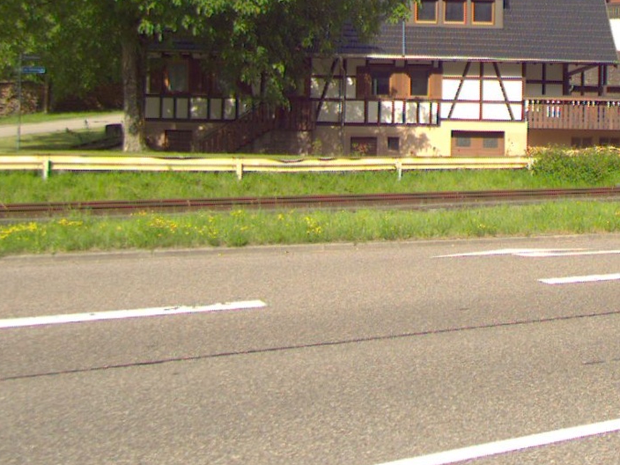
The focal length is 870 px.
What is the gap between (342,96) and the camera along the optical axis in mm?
33639

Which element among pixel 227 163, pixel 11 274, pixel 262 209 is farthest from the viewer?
pixel 227 163

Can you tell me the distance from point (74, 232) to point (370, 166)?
39.3 ft

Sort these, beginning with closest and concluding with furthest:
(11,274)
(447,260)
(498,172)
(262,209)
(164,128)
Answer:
(11,274), (447,260), (262,209), (498,172), (164,128)

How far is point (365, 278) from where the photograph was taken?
27.6 ft

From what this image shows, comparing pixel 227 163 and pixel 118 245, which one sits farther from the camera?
pixel 227 163

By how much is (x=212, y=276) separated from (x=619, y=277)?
3991 mm

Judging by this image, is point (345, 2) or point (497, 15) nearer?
point (345, 2)

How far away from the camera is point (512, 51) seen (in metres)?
31.9

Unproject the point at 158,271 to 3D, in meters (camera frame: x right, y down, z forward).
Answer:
(-1.42, 0.34, 8.81)

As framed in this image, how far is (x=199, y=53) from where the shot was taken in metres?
31.5

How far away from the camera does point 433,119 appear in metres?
33.3

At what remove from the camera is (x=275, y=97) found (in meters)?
34.0

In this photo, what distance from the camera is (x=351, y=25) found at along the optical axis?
96.6 ft

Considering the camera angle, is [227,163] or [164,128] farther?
[164,128]

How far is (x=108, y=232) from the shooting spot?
33.8 feet

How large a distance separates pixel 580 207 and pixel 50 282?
25.8ft

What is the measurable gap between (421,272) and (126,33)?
69.3 ft

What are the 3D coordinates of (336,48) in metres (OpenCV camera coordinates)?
(1.01, -6.71, 32.74)

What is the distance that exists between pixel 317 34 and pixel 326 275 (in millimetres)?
20198

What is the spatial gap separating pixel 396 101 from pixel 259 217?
23113mm

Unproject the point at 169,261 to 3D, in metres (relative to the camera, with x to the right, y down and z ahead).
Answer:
(-1.42, 0.26, 9.43)

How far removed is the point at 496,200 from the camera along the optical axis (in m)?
13.1
